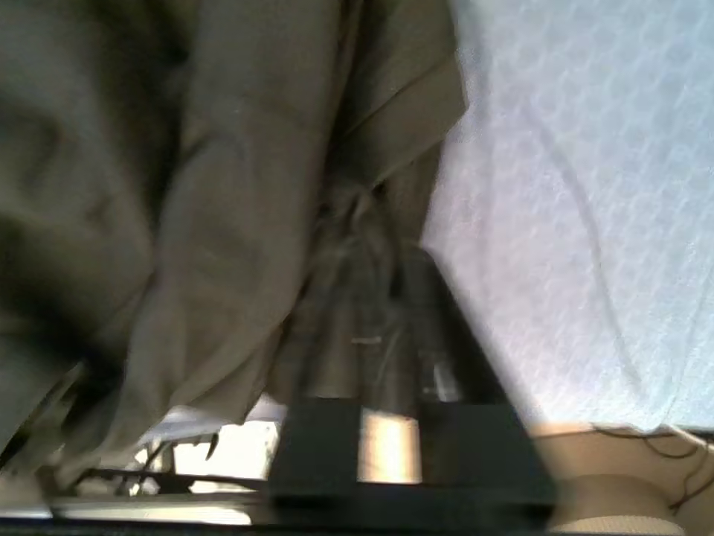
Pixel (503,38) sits 14 cm from the camera.
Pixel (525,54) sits 14 cm from the camera.
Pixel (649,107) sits 15 cm from the camera.
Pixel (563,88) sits 14 cm from the camera.
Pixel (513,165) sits 16 cm from the camera.
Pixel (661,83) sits 14 cm from the camera.
